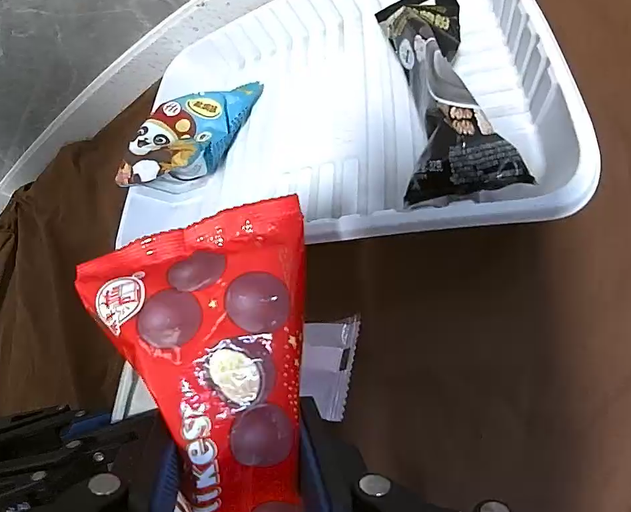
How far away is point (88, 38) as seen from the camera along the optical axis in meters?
0.284

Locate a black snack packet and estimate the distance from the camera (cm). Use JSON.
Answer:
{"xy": [455, 108], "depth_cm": 14.1}

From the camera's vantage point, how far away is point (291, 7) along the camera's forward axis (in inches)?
9.79

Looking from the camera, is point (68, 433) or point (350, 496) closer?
point (350, 496)

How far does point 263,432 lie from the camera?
3.53 inches

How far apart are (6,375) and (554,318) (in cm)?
53.4

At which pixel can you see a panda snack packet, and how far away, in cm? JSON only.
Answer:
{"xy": [188, 136], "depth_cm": 24.3}

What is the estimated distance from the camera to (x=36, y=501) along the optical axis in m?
0.110

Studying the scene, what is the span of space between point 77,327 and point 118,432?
185 mm

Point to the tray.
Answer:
[368,215]

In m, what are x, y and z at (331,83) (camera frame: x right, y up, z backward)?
(0.013, 0.106, -0.234)

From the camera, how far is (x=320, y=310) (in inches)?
7.55

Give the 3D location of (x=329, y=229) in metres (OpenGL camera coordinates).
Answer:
(0.006, 0.011, -0.168)

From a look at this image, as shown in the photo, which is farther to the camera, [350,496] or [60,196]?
[60,196]

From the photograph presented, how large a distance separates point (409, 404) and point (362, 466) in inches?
3.17

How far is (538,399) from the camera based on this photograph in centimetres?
13.1

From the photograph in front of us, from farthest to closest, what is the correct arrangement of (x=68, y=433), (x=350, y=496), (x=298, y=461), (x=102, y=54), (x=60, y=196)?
(x=60, y=196) > (x=102, y=54) > (x=68, y=433) > (x=298, y=461) > (x=350, y=496)

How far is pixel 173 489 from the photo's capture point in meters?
0.079

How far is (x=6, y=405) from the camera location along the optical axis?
0.350 meters

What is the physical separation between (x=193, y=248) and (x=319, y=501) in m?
0.072
